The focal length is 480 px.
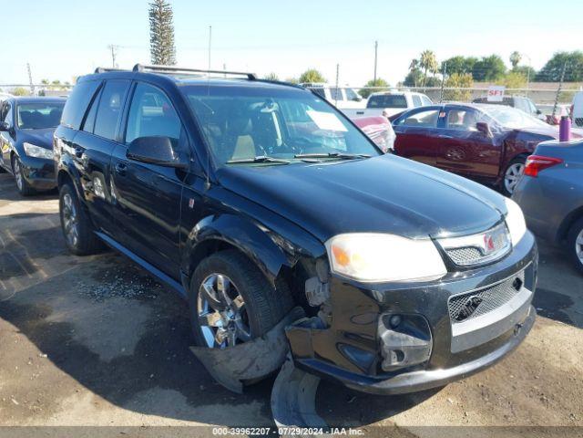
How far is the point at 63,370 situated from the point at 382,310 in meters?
2.21

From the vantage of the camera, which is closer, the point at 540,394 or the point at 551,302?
the point at 540,394

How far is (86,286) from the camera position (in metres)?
4.45

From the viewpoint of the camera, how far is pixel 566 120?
564 cm

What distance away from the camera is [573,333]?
143 inches

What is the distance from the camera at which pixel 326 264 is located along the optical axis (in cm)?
229

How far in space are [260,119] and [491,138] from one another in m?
6.06

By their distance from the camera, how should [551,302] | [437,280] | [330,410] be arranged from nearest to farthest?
[437,280], [330,410], [551,302]

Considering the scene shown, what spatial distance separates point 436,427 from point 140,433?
160 centimetres

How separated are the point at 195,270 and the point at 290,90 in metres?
1.85

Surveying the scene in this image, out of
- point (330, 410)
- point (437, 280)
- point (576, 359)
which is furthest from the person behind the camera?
point (576, 359)

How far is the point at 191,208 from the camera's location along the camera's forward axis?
3.07m

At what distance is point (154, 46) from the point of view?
619 cm

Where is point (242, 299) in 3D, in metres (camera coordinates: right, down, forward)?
(-0.27, 0.45, 2.69)

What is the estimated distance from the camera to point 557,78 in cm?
5259

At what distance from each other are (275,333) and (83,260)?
3.37 metres

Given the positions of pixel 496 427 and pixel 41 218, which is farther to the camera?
pixel 41 218

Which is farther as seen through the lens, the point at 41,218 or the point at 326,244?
the point at 41,218

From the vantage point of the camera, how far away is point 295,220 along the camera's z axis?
2463 mm

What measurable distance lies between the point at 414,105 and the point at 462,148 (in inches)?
344

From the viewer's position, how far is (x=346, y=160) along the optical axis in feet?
11.4

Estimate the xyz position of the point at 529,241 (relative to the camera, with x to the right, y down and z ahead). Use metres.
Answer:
(1.47, 0.14, 2.97)

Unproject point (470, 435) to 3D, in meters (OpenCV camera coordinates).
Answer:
(0.95, 1.15, 2.55)
